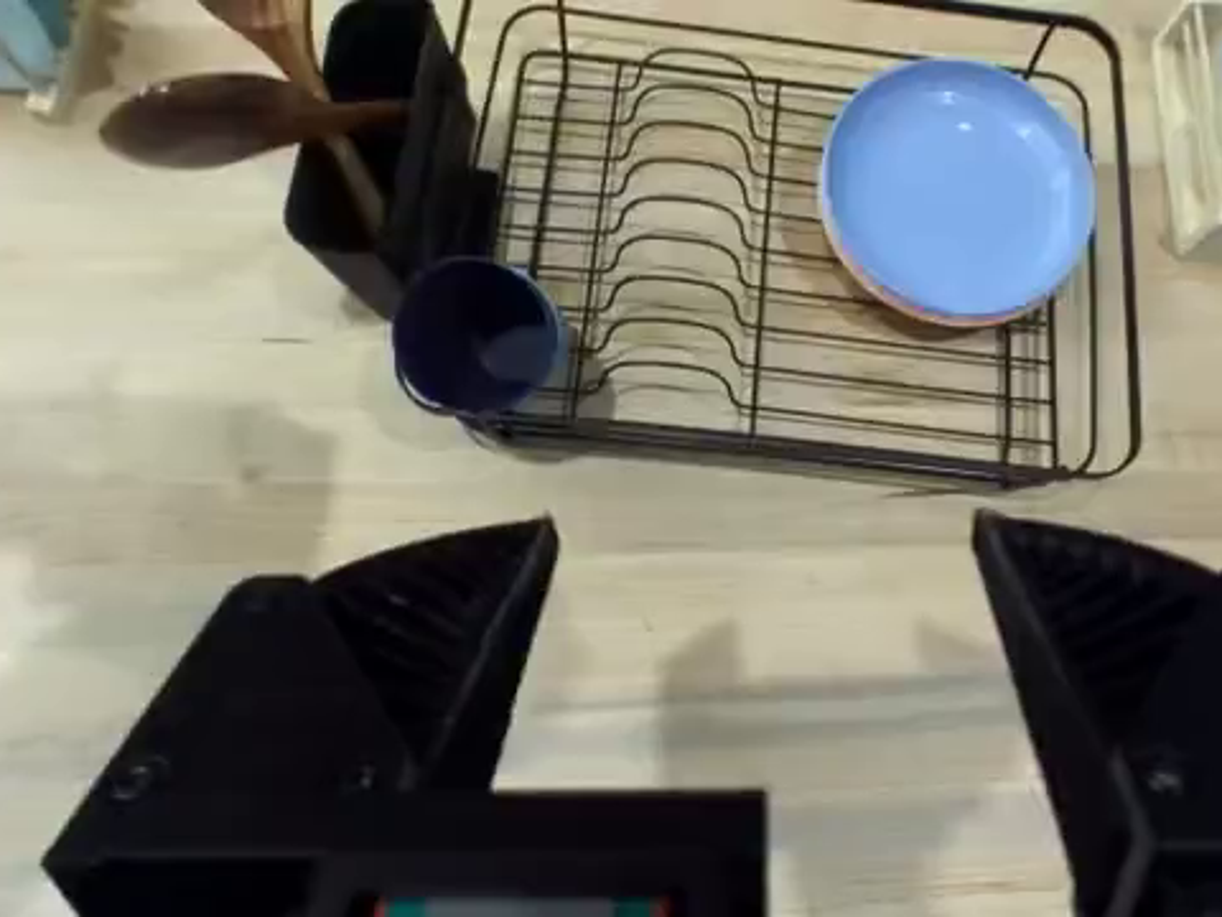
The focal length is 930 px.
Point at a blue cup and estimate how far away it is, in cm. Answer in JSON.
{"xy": [477, 329], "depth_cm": 51.7}
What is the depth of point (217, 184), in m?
0.597
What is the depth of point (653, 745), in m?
0.529
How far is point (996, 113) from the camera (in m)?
0.605
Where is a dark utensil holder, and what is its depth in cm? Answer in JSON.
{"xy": [388, 54], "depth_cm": 52.1}
